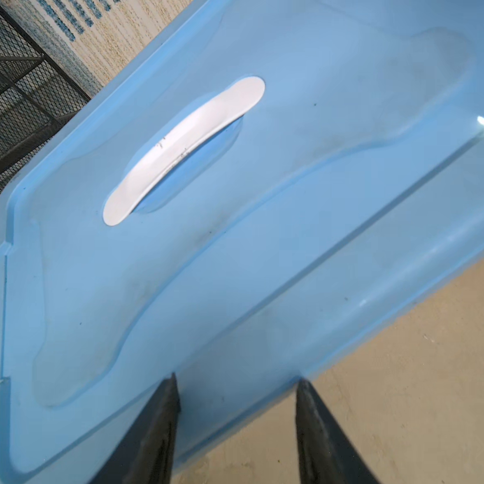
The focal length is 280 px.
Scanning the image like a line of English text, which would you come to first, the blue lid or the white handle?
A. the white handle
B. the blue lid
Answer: A. the white handle
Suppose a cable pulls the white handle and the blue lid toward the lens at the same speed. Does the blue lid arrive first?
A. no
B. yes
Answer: B. yes
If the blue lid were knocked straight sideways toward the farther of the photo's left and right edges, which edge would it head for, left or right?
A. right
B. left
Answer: B. left
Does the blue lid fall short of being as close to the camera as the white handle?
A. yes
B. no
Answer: B. no
